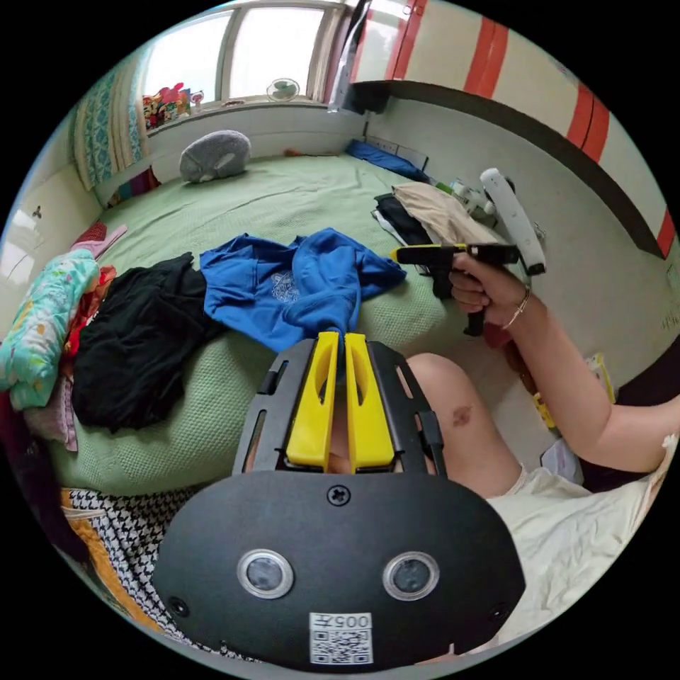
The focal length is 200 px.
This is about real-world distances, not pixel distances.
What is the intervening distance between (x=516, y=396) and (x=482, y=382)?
0.389 metres

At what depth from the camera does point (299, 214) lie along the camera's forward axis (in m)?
0.612

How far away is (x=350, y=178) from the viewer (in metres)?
0.922

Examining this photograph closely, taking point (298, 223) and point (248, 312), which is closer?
point (248, 312)

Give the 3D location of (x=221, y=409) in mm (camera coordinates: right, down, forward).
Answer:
(-230, 125, 318)

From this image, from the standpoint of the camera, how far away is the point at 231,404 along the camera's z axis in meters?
0.328

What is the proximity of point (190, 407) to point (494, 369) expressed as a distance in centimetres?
159.9

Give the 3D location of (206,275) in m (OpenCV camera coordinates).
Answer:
(-0.340, -0.167, 0.404)

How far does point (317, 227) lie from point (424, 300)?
41.4 centimetres

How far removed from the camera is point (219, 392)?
33.0 cm

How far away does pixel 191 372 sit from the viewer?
32.9 cm

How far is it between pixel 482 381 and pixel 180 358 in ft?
4.823

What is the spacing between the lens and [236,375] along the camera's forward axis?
35.3cm

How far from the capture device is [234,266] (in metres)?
0.436

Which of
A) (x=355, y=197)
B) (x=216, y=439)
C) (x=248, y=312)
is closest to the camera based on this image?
(x=216, y=439)

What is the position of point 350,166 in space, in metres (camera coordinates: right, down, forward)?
(0.052, -1.288, 1.101)

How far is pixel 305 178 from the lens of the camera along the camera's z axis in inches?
34.30

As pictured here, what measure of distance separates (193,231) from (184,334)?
0.464 meters

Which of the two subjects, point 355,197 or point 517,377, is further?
point 517,377

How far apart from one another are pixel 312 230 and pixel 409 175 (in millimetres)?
1238

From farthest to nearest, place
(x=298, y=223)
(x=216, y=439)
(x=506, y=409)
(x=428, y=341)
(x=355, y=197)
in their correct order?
(x=506, y=409)
(x=355, y=197)
(x=298, y=223)
(x=428, y=341)
(x=216, y=439)

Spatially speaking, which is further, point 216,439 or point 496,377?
point 496,377

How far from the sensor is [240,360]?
0.364 metres
